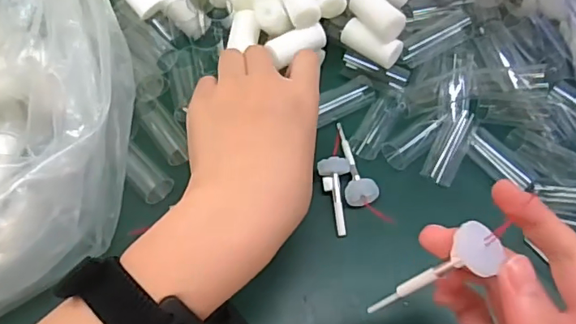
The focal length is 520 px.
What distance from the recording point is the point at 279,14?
0.346 meters

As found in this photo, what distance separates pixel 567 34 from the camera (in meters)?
0.388

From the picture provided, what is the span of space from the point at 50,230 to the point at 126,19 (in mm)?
170

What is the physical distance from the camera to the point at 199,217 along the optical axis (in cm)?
23.8

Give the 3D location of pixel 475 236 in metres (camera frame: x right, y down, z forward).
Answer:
(0.071, 0.028, 0.197)

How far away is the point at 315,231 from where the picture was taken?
332mm

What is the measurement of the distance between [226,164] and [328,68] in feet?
0.535

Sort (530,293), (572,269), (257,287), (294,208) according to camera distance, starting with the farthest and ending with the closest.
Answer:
(257,287)
(294,208)
(572,269)
(530,293)

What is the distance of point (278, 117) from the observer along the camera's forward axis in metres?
0.273

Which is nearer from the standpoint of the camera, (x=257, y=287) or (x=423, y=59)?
(x=257, y=287)

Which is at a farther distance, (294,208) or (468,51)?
(468,51)

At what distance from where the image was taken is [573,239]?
21.3cm

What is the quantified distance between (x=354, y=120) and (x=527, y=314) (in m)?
0.204

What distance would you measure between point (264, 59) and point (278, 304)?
14.8 centimetres

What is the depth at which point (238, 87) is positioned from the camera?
0.937ft

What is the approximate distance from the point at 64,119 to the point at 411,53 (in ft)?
0.791

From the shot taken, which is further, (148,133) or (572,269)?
(148,133)

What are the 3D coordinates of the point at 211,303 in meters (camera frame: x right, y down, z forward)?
(-0.034, 0.062, 0.231)

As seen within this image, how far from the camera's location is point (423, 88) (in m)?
0.371

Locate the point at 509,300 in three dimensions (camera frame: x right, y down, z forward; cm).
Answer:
(8.0, 5.0, 18.8)

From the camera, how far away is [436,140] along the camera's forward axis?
34.5 cm

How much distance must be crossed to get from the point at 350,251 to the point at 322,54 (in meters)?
0.147

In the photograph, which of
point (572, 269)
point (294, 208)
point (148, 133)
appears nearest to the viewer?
point (572, 269)
